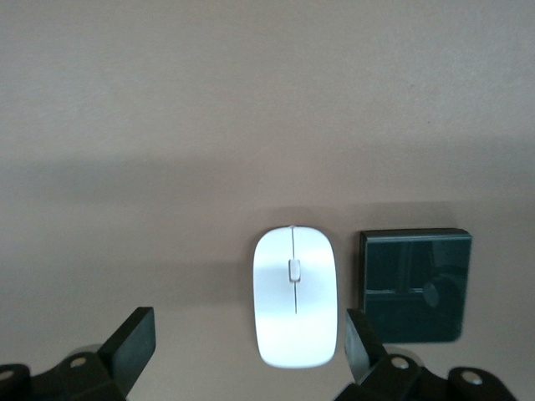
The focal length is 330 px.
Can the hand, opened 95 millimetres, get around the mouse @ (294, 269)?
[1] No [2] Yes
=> [2] Yes
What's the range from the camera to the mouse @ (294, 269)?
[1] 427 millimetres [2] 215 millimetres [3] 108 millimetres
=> [2] 215 millimetres
